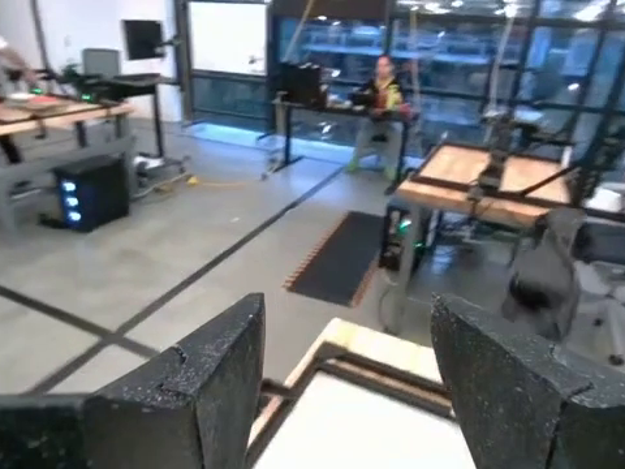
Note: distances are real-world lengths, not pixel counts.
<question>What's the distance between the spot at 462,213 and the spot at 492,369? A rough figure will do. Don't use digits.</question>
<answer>Seven feet.</answer>
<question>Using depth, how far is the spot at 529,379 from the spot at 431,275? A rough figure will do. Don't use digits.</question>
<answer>Ten feet.</answer>
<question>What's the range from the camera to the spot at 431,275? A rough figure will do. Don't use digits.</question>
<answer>Ten feet.</answer>
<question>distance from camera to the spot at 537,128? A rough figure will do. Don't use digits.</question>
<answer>Eleven feet.</answer>
